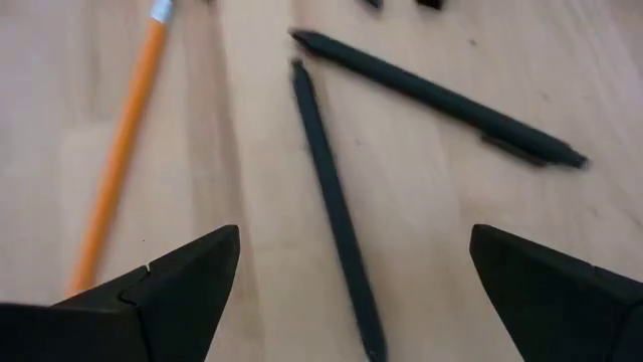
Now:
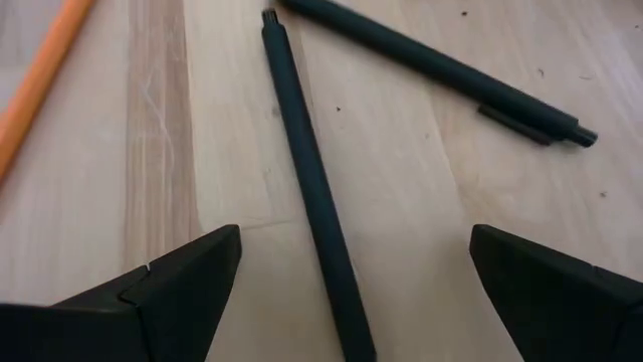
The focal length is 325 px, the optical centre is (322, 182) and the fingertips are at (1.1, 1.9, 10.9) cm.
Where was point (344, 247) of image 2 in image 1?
[359, 253]
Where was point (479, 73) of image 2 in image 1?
[482, 105]
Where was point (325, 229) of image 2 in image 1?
[344, 241]
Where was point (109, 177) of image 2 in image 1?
[182, 207]
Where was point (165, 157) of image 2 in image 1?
[222, 189]
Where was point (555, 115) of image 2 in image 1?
[548, 141]
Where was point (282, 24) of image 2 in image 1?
[307, 70]
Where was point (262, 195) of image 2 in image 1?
[298, 218]
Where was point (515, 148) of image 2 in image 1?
[515, 170]
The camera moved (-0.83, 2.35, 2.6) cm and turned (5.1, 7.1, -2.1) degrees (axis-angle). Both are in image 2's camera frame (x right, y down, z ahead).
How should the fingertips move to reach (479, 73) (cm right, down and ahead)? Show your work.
Match in image 1: (482, 105)
Lens distortion: small
Without the rotation = (482, 105) rotated by (-5.1, -7.1, 2.1) degrees = (435, 143)
Parallax in y = 143 - 73 = 70 px
Pixels from centre = 143 - 182 = -39 px
Depth = (focal length × move down - pixels from centre × move ahead) / parallax = (325 × 2.35 - (-39) × 2.6) / 70 = (763.75 - (-101.4)) / 70 = 865.15 / 70 = 12.4 cm
Right of the camera = (x - centre x) × depth / focal length = (479 - 322) × 12.4 / 325 = 6.0 cm
Down from the camera = (y - centre y) × depth / focal length = (73 - 182) × 12.4 / 325 = -4.2 cm
Offset = (right, down, depth) - fingertips = (6.0, -4.2, 12.4) - (1.1, 1.9, 10.9) = (4.9, -6.1, 1.5) cm
Would closing now pinch that exact spot? no
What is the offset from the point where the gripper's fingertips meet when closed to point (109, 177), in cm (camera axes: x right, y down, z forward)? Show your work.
Match in image 1: (182, 207)
Lens distortion: small
Without the rotation = (182, 207) rotated by (-5.1, -7.1, 2.1) degrees = (128, 233)
Parallax in y = 233 - 177 = 56 px
Pixels from centre = 233 - 182 = 51 px
Depth = (focal length × move down - pixels from centre × move ahead) / parallax = (325 × 2.35 - 51 × 2.6) / 56 = (763.75 - 132.6) / 56 = 631.15 / 56 = 11.3 cm
Right of the camera = (x - centre x) × depth / focal length = (109 - 322) × 11.3 / 325 = -7.4 cm
Down from the camera = (y - centre y) × depth / focal length = (177 - 182) × 11.3 / 325 = -0.2 cm
Offset = (right, down, depth) - fingertips = (-7.4, -0.2, 11.3) - (1.1, 1.9, 10.9) = (-8.5, -2.1, 0.4) cm
Would closing now pinch that exact spot? no
